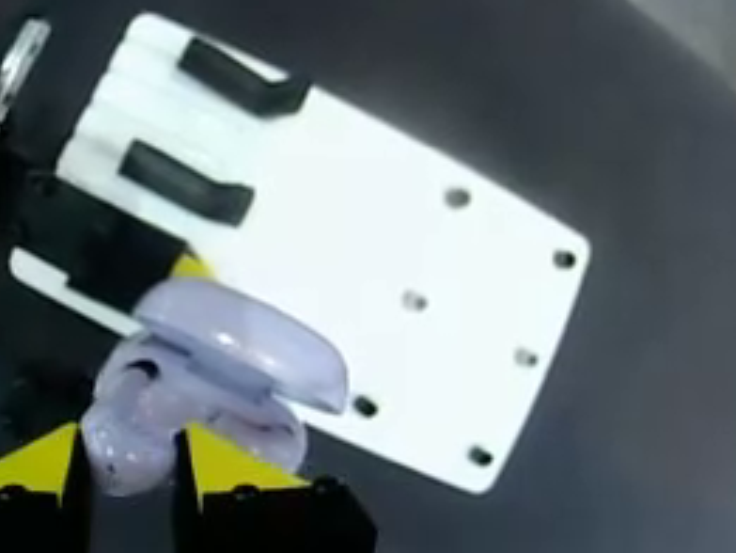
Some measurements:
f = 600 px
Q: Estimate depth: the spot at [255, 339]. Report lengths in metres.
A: Depth: 0.113 metres.
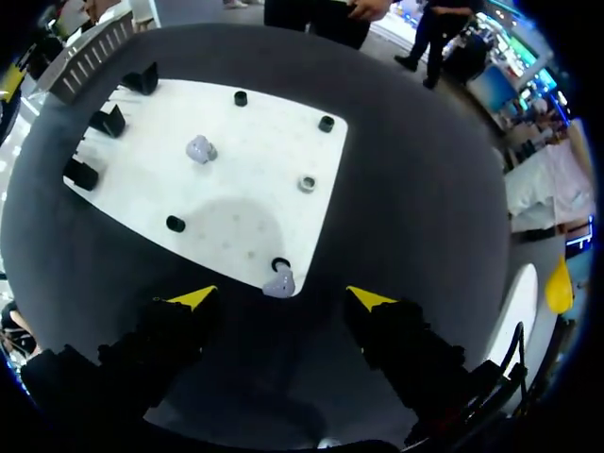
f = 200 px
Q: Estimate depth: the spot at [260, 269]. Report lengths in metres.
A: Depth: 0.133 metres.
